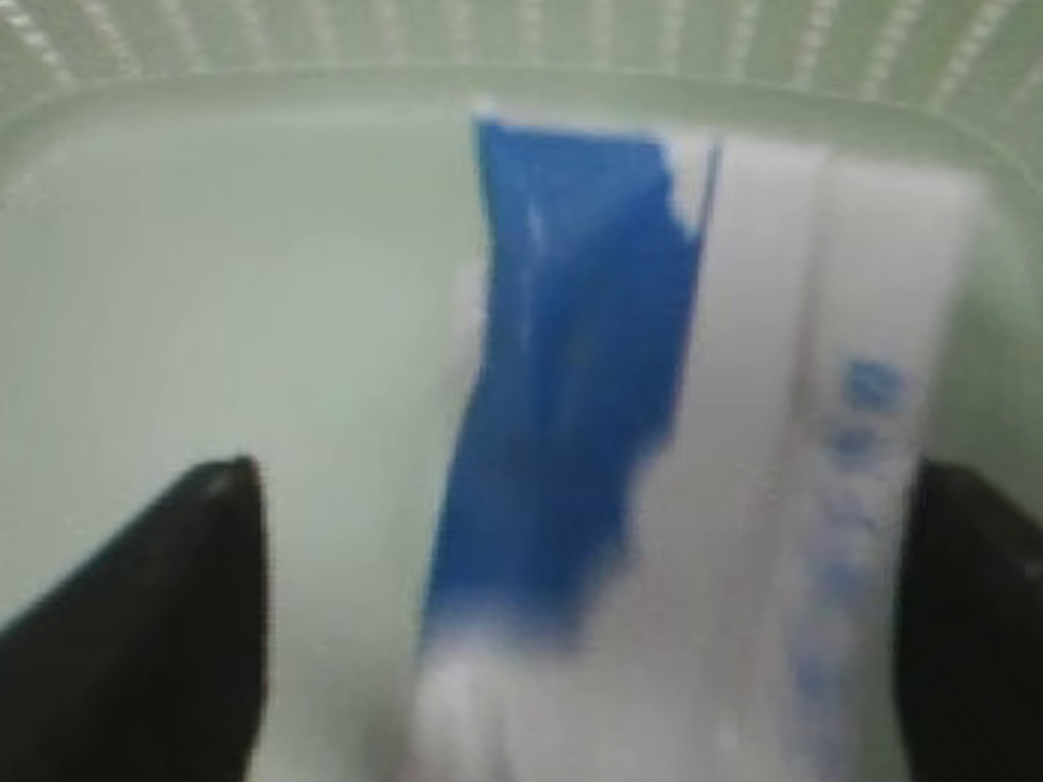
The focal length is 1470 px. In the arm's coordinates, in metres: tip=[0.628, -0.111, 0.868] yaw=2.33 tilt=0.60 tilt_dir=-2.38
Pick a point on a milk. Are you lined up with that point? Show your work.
Milk: at (696, 462)
Spot straight below the gripper: (568, 566)
Offset right in the image ≈ 0.019 m
Offset up in the image ≈ 0.015 m
Image right, in the arm's axes = (cos(yaw), sin(yaw)) = (cos(2.33), sin(2.33)) = (-0.688, 0.725)
Image up, in the arm's axes = (-sin(yaw), cos(yaw)) = (-0.725, -0.688)
Move = offset right × image right + offset up × image up = 0.019 × (-0.688, 0.725) + 0.015 × (-0.725, -0.688) = (-0.024, 0.003) m
New position = tip + move = (0.628, -0.111) + (-0.024, 0.003) = (0.604, -0.108) m
Length of the move = √((-0.024)² + 0.003²) = 0.024 m
Lined up (within 0.02 m)? 0.024 ≥ 0.02, so no
